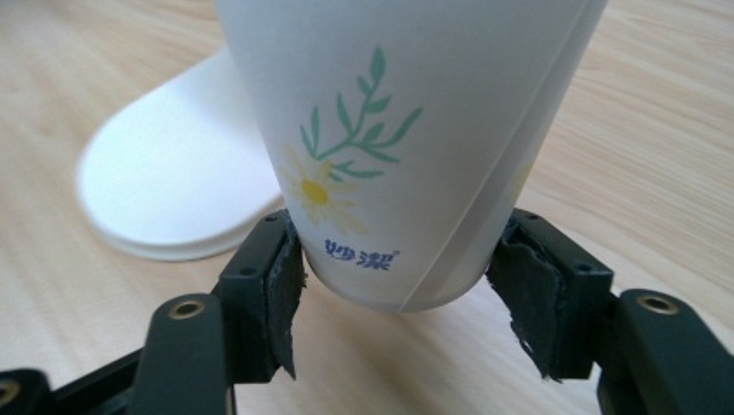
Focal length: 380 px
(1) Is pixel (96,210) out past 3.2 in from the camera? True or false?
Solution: true
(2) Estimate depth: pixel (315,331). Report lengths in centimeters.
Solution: about 13.4 cm
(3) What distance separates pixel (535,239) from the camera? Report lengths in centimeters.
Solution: about 8.0 cm
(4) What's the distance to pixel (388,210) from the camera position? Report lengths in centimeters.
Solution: about 6.1 cm
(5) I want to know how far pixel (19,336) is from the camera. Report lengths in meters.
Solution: about 0.135 m
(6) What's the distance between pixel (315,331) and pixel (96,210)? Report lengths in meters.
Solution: about 0.103 m
